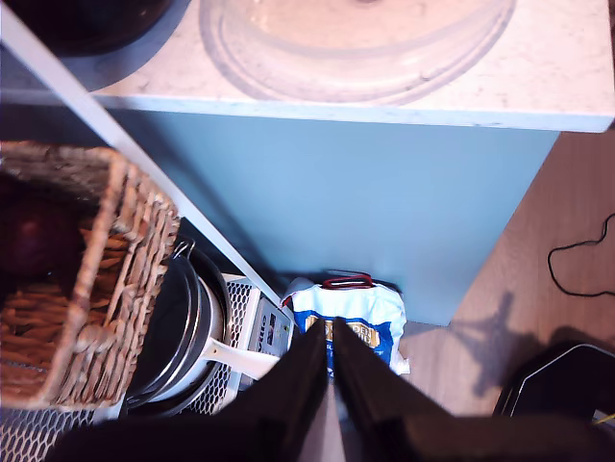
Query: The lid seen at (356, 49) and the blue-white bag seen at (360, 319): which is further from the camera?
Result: blue-white bag
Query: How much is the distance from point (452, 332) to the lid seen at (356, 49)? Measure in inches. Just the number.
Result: 35.2
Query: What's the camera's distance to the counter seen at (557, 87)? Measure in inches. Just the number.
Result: 12.5
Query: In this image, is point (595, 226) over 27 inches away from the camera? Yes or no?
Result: Yes.
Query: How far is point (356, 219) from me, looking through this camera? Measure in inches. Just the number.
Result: 22.7
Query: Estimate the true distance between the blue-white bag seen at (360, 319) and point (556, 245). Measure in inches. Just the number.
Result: 23.9
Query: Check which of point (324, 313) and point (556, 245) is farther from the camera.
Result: point (556, 245)
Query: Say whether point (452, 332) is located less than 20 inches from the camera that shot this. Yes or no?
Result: No.
